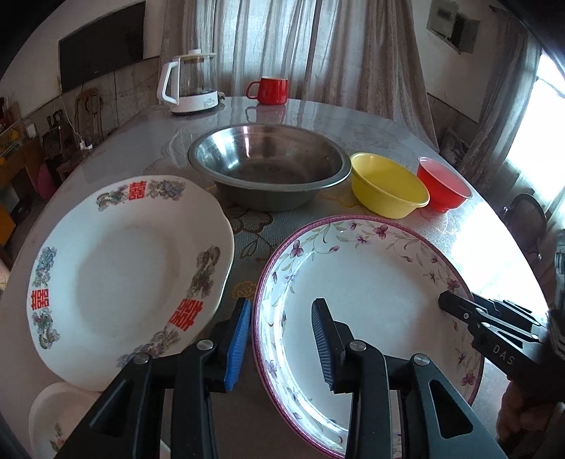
From the camera, how far is the purple-flowered plate located at 371,300?
About 164mm

Next, the distance between pixel 155,369 and the red-lettered plate located at 124,272.
About 124mm

How far into the scene is the red-lettered plate located at 124,272, counting from the camera?
About 150mm

For my depth test, please say which of pixel 123,331 and pixel 383,143 is the farther object.
Pixel 383,143

Could you estimate how far pixel 155,369 is from the camera?
About 64mm

what is distance of pixel 196,227 to the camera
About 165mm

Quick one: depth of pixel 206,80?
About 1226mm

Compared with pixel 279,331, is pixel 396,232 farther from the camera? Return a boolean.
True

